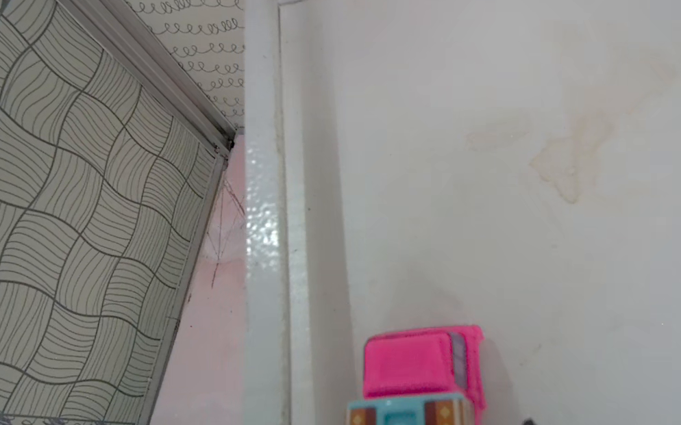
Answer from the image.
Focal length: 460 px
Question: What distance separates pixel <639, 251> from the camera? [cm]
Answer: 11.5 centimeters

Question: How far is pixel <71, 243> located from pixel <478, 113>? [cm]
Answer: 44.6 centimeters

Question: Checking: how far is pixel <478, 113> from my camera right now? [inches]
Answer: 5.9 inches

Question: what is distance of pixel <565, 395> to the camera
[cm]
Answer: 10.8 centimeters

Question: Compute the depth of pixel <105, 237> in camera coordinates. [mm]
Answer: 520 millimeters

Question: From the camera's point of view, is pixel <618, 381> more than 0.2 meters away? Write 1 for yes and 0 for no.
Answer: 0

